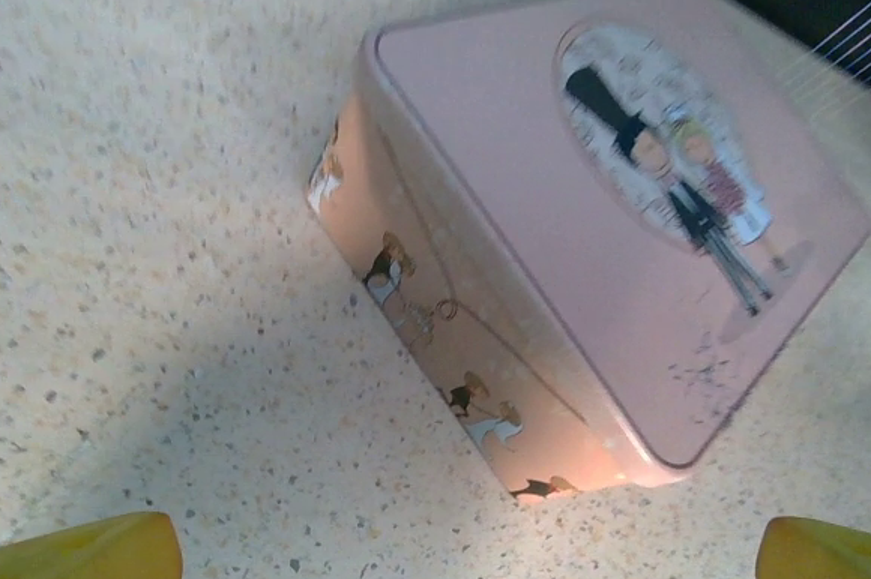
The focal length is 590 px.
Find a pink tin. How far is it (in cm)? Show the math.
Pixel: (583, 207)
Endpoints: (457, 17), (727, 416)
Size in pixels = √((727 - 457)² + (416 - 17)²) = 482 px
Actual size ≈ 17.1 cm
Depth = focal length × actual size / size in pixels = 590 × 17.1 / 482 = 20.9 cm
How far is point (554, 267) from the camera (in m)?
0.19
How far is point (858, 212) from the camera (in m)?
0.31
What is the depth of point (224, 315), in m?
0.22
